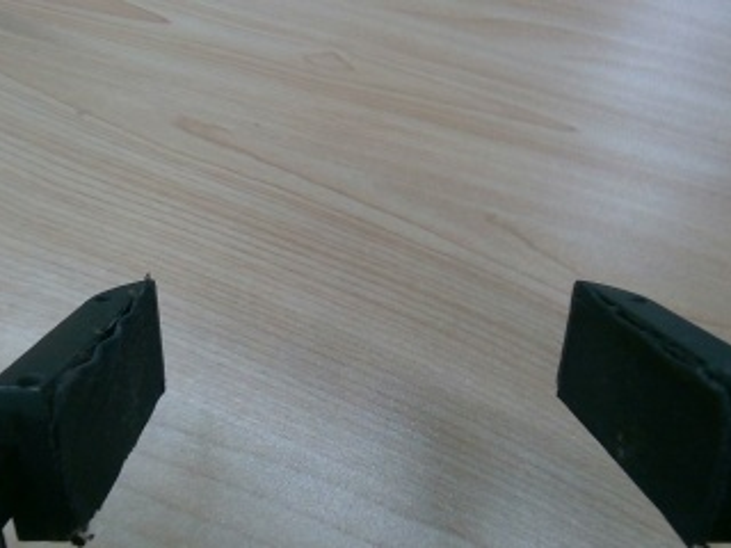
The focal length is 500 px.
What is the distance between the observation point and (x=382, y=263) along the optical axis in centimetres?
15.7

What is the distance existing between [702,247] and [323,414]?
0.466 ft

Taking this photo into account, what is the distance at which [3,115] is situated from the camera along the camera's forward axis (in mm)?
168

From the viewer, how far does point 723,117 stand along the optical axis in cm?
21.9

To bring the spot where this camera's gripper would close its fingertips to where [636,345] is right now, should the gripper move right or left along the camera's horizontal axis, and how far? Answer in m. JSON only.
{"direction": "right", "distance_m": 0.044}

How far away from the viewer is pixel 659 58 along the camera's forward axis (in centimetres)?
23.6

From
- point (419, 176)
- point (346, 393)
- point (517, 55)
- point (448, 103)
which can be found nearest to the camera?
point (346, 393)

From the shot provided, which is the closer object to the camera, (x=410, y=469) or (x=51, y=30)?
(x=410, y=469)

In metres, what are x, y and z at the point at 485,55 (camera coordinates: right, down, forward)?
(0.052, -0.095, 0.221)

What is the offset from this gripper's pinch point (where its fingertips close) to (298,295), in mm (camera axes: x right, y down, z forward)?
(-18, -2, 35)

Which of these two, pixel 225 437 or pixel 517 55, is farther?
pixel 517 55

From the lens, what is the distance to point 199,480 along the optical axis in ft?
0.384

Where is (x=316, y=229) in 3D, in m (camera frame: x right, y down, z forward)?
(-0.016, -0.014, 0.161)

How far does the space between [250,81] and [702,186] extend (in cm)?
17.6

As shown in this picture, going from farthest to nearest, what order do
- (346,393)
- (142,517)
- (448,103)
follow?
1. (448,103)
2. (346,393)
3. (142,517)

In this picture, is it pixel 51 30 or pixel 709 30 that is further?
pixel 709 30

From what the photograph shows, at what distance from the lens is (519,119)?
202 millimetres

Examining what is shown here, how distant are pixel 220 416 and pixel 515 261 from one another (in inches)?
4.04

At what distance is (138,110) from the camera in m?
0.178

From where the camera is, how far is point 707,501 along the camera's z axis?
6.9 centimetres

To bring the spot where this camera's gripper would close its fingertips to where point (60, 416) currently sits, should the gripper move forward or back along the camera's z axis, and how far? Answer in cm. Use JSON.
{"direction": "back", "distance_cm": 5.4}

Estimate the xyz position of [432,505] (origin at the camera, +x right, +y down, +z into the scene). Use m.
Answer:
(0.016, 0.057, 0.123)

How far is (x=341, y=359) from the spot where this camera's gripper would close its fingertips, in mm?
31

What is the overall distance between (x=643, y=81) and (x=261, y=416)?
0.214 m

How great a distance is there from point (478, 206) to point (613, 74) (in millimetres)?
107

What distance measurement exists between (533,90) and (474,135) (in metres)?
0.041

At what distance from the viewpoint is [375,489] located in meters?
0.122
